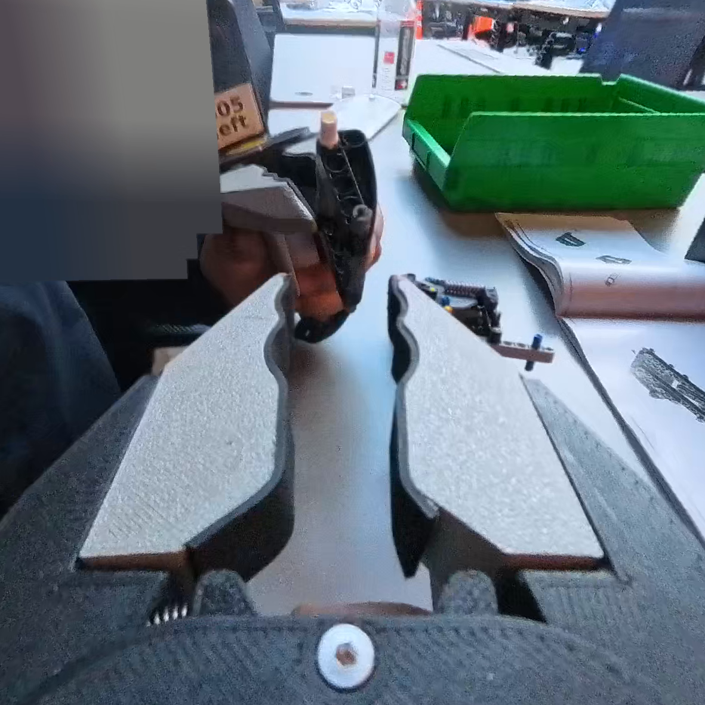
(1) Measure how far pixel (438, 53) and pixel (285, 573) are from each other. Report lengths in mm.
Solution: 1703 mm
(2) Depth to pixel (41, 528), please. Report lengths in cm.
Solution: 6.7 cm
